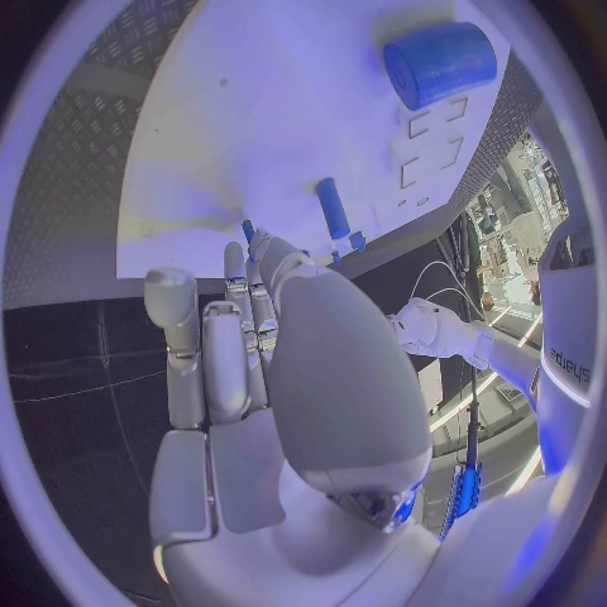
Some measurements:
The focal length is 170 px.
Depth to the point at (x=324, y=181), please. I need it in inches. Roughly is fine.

5 in

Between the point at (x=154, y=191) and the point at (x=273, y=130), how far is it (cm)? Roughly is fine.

8 cm

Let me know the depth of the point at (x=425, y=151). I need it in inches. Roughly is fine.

4 in

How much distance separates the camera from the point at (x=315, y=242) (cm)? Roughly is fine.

26 cm

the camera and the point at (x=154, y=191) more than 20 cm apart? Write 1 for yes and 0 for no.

0

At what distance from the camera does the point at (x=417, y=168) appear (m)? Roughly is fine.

0.12 m

